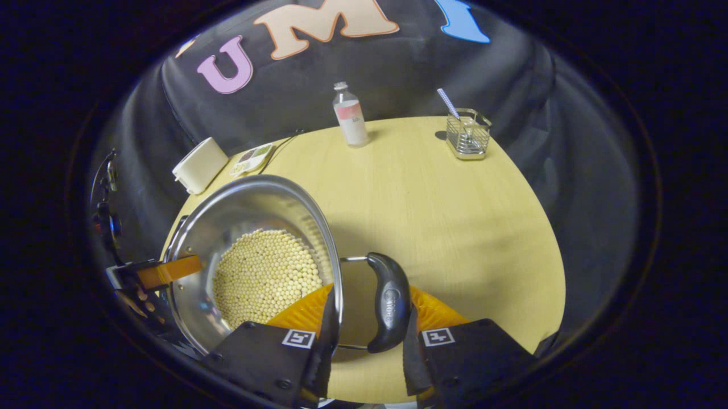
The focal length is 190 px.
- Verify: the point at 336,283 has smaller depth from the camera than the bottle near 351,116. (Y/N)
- Y
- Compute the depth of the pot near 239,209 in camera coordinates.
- 20.6 cm
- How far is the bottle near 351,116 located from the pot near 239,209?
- 32.5 cm
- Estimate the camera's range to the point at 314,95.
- 46.3 cm
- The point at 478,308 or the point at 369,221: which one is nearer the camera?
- The point at 478,308
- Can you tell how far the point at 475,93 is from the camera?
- 38.0 cm
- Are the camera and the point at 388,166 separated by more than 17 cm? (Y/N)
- Y
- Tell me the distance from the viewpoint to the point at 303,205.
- 16.1 cm
